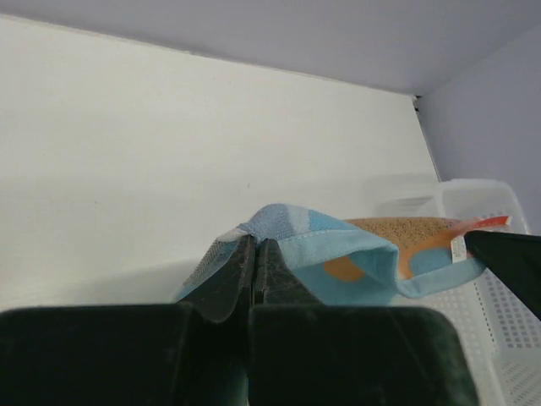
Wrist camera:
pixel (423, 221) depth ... 24.9 cm.
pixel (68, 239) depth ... 31.0 cm.
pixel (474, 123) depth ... 67.0 cm.
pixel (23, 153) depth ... 30.9 cm.
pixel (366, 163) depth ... 57.4 cm.
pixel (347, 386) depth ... 2.9 cm.
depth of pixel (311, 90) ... 55.2 cm.
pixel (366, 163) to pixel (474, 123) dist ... 28.5 cm.
